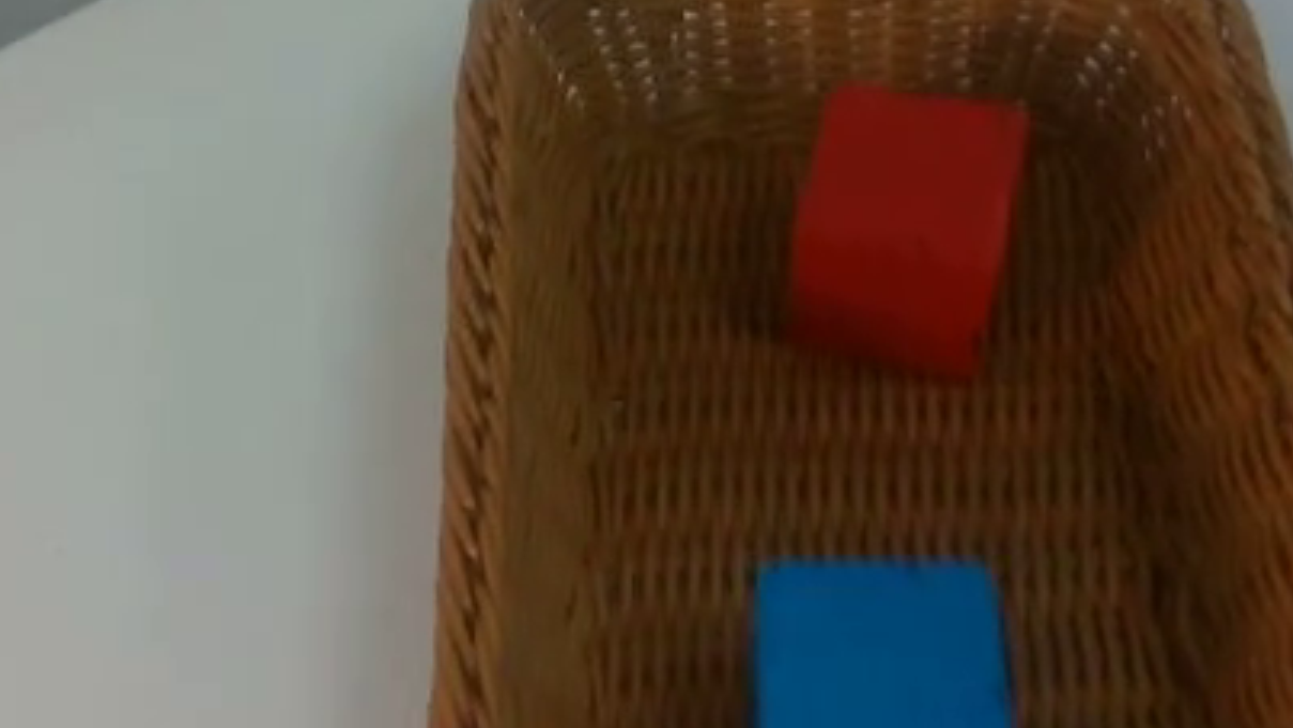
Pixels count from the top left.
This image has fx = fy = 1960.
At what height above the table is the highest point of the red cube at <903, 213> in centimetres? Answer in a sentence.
It reaches 6.4cm.
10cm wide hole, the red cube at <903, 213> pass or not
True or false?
True
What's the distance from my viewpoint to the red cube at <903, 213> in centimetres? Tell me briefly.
Close to 46.0cm.
